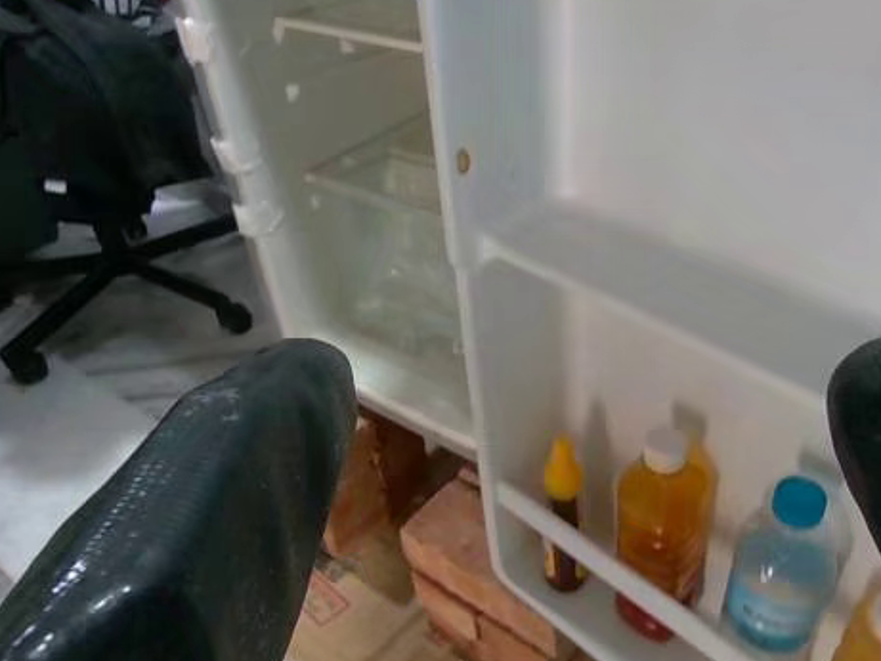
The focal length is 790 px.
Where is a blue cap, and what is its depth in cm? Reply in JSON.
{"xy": [799, 503], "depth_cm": 44.7}
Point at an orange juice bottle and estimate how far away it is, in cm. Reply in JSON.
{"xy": [662, 507], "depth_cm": 52.6}
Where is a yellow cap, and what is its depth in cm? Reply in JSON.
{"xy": [562, 474], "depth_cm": 58.5}
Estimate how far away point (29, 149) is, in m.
1.09
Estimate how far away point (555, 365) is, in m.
0.58
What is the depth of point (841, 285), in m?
0.39
